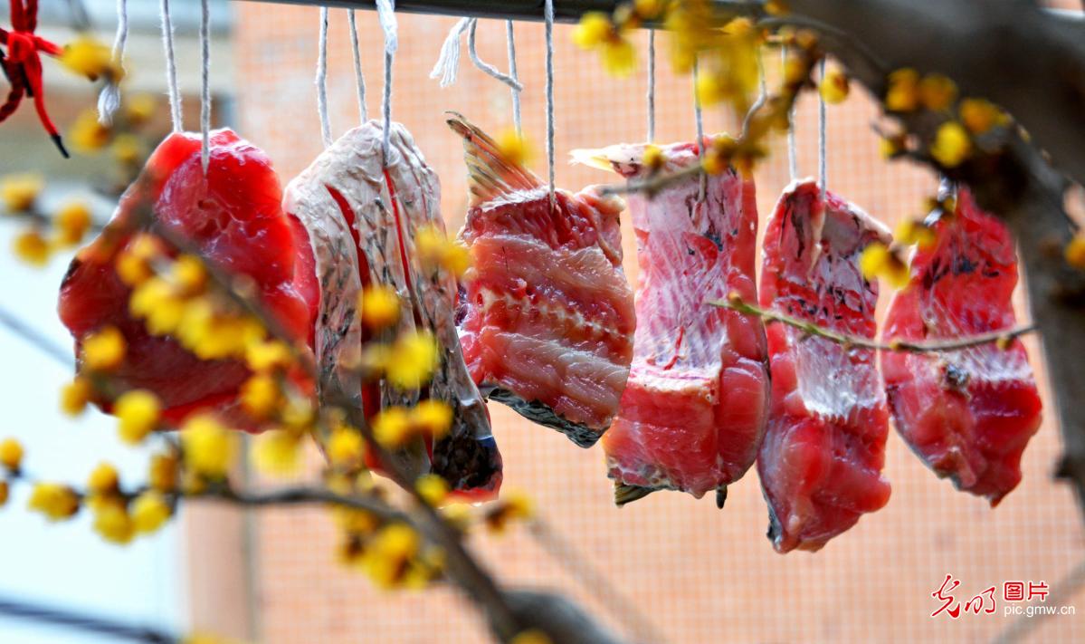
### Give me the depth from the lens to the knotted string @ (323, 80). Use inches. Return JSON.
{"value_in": 50.5}

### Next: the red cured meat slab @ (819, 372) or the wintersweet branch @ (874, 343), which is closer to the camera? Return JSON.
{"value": "wintersweet branch"}

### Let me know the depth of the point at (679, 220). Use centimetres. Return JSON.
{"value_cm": 137.6}

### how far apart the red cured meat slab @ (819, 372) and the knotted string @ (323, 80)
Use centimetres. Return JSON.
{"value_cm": 41.9}

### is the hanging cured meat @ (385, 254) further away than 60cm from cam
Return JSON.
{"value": true}

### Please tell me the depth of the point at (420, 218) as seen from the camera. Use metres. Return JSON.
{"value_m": 1.227}

